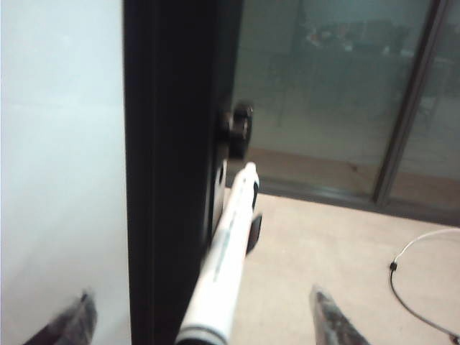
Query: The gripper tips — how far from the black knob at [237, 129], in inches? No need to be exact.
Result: 2 in.
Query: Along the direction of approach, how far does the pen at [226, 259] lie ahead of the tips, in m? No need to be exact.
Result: 0.02 m.
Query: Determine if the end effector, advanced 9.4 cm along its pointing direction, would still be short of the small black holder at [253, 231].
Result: Nope.
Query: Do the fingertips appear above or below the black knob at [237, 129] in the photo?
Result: Below.
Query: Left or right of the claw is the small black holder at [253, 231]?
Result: Right.
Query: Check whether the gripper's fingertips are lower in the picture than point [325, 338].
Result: Nope.
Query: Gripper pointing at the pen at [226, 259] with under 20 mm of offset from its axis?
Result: Yep.
